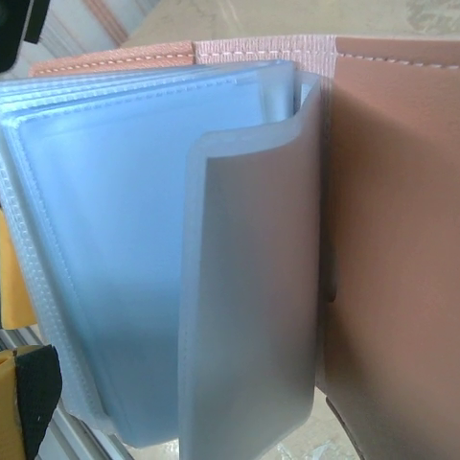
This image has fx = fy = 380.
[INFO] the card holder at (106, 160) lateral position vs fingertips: Left 2.5 cm.
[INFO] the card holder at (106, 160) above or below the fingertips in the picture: Above.
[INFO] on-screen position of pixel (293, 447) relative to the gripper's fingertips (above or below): Below.
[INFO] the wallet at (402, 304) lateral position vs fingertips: Right 3.3 cm.
